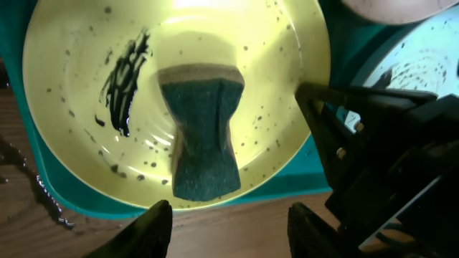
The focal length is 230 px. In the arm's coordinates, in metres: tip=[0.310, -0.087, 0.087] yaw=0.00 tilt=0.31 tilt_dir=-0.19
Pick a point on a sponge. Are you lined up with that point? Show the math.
Sponge: pixel (204, 140)
Spot straight below the gripper: (199, 136)
Gap right in the picture: about 0.003 m
Gap up in the picture: about -0.003 m
Picture right, in the arm's axes = (cos(yaw), sin(yaw)) = (cos(0.00), sin(0.00)) = (1.000, 0.000)
Picture up, in the arm's axes = (-sin(yaw), cos(yaw)) = (0.000, 1.000)
Move = gap right * picture right + gap up * picture up = 0.003 * (1.000, 0.000) + (-0.003) * (0.000, 1.000) = (0.003, -0.003) m
New position = tip + move = (0.310, -0.087) + (0.003, -0.003) = (0.313, -0.090) m
Length of the move = sqrt(0.003^2 + (-0.003)^2) = 0.004 m
Lined up (within 0.02 m)? 0.004 < 0.02, so yes
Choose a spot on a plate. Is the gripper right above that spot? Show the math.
Plate: pixel (279, 64)
Spot straight below the gripper: (199, 136)
Gap right in the picture: about 0.066 m
Gap up in the picture: about 0.035 m
Picture right, in the arm's axes = (cos(yaw), sin(yaw)) = (cos(0.00), sin(0.00)) = (1.000, 0.000)
Picture up, in the arm's axes = (-sin(yaw), cos(yaw)) = (0.000, 1.000)
Move = gap right * picture right + gap up * picture up = 0.066 * (1.000, 0.000) + 0.035 * (0.000, 1.000) = (0.066, 0.035) m
New position = tip + move = (0.310, -0.087) + (0.066, 0.035) = (0.376, -0.052) m
Length of the move = sqrt(0.066^2 + 0.035^2) = 0.075 m
Lined up (within 0.02 m)? 0.075 >= 0.02, so no
